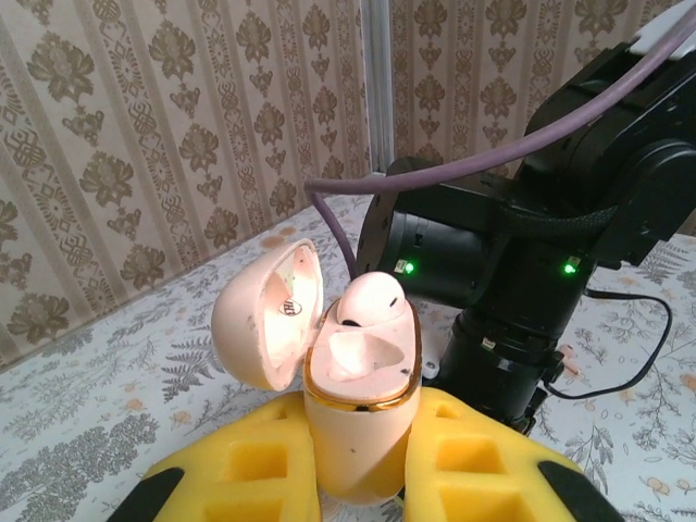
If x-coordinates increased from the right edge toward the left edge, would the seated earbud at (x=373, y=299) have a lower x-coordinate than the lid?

yes

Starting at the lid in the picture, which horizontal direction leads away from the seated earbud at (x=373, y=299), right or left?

left

